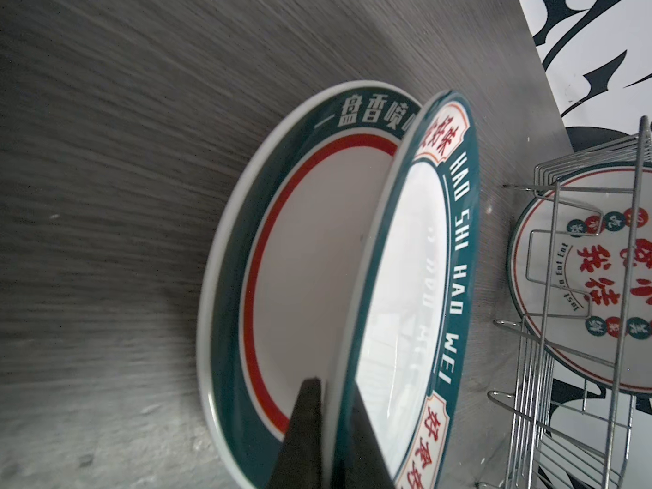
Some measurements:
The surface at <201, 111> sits 11cm from the camera.
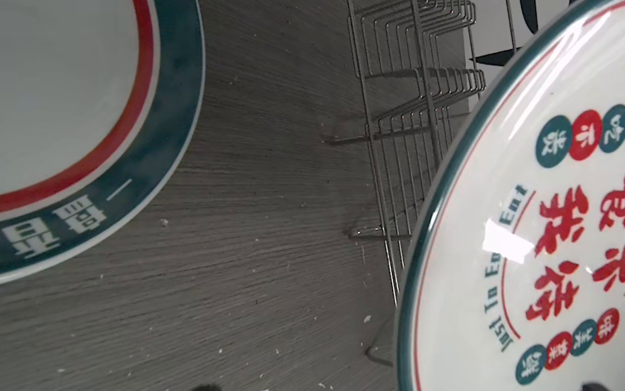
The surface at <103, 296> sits 23cm from the camera.
